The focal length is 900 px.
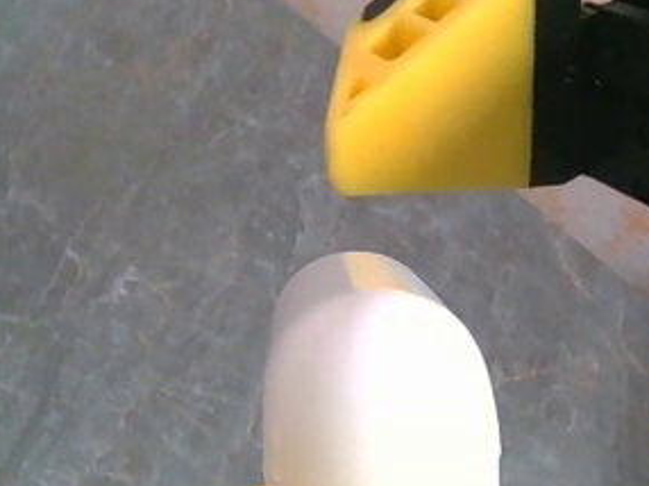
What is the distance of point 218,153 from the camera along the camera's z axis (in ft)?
1.887

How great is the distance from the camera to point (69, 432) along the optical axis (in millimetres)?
397

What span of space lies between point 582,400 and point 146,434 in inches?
12.03

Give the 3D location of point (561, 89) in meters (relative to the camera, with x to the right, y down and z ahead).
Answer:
(0.055, -0.036, 0.203)

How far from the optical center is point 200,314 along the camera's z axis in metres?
0.479

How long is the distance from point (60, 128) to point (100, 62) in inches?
3.06

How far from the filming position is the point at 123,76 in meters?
0.580

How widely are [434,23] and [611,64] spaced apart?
0.052 metres

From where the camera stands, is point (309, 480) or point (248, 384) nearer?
point (309, 480)

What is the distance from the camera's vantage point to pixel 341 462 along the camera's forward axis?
0.240 feet

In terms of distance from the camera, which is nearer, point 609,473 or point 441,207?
point 609,473

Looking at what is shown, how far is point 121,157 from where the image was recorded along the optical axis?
0.529 meters

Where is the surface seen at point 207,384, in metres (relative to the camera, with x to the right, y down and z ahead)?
(-0.057, 0.070, 0.449)

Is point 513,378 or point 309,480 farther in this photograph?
point 513,378

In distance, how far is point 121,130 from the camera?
543 mm

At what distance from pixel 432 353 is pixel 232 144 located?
1.712 ft

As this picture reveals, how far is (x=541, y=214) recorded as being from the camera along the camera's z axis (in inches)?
28.63

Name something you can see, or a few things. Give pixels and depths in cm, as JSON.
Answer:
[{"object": "case", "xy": [380, 457], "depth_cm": 7.3}]
